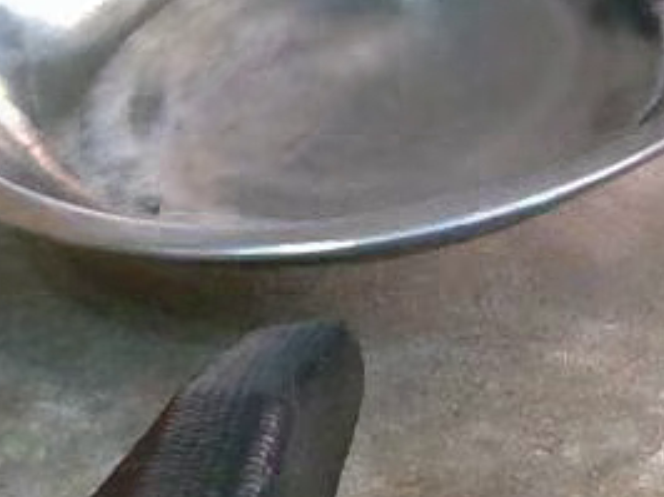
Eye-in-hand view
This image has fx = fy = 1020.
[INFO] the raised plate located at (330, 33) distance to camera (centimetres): 26.0
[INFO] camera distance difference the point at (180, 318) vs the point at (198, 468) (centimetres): 12.5
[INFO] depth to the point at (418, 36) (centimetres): 25.2
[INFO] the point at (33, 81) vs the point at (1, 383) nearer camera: point at (1, 383)
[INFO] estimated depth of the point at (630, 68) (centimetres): 21.9
